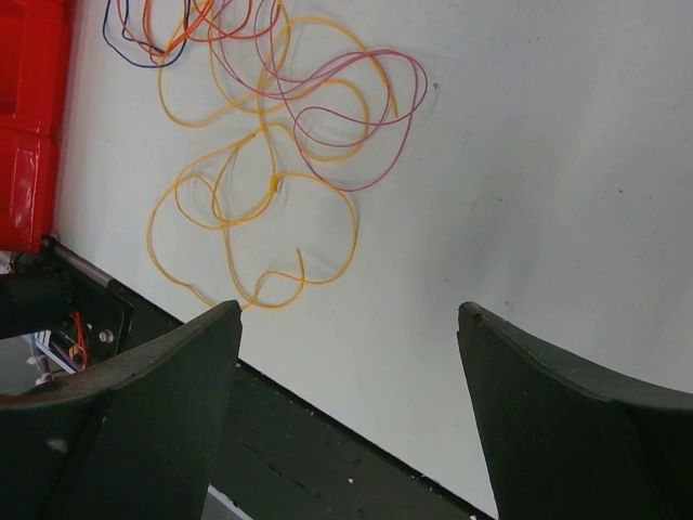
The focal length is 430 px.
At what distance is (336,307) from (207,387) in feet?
0.658

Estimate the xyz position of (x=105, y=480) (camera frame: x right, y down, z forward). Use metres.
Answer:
(-0.040, 0.036, 0.069)

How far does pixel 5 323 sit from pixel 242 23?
33.9 cm

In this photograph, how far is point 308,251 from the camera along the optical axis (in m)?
0.320

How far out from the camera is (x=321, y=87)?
0.305m

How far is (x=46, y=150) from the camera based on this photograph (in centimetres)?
41.4

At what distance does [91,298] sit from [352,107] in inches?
12.80

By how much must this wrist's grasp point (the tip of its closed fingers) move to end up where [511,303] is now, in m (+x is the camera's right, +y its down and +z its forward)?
(0.100, 0.008, 0.110)

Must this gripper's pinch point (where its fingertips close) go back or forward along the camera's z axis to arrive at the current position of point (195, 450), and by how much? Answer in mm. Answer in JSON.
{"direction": "back", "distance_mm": 44}

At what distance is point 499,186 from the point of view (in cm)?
25.7

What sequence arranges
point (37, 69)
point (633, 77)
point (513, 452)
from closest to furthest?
point (513, 452) → point (633, 77) → point (37, 69)

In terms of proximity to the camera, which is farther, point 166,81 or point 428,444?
point 166,81

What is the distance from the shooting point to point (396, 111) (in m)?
0.282

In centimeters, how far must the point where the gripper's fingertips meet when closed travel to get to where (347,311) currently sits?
16.1

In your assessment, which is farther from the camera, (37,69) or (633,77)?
(37,69)

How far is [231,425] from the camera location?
36.4 centimetres

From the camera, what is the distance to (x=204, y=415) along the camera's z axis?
0.369 ft

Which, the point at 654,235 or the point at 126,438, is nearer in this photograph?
the point at 126,438

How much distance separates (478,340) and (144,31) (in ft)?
1.334

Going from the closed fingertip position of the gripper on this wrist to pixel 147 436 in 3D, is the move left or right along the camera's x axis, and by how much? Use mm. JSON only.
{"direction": "left", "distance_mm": 39}

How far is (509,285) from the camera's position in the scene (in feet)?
0.851

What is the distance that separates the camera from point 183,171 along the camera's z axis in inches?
14.46

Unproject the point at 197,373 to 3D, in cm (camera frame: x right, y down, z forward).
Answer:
(-3.9, 2.8, 10.8)

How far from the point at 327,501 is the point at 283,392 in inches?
3.52

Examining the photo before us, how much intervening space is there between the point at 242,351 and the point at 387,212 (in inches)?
6.78

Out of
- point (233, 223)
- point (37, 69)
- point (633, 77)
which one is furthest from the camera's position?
point (37, 69)

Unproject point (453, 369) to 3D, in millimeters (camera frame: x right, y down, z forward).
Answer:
(67, 70, 279)
